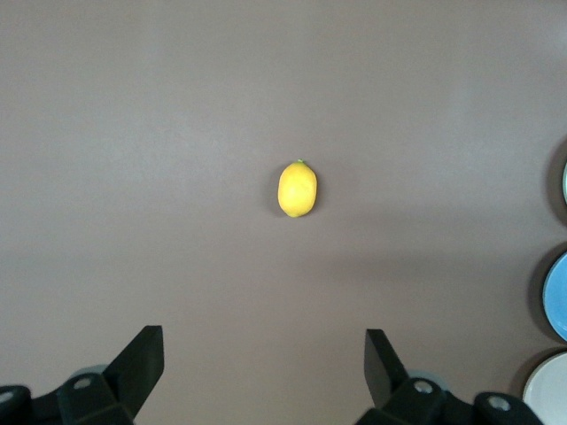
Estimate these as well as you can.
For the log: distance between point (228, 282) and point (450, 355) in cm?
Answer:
42.1
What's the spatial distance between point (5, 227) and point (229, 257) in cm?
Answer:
39.7
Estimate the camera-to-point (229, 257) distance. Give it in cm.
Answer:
60.1
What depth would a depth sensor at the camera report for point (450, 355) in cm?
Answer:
61.5
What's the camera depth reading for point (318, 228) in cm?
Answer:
59.5
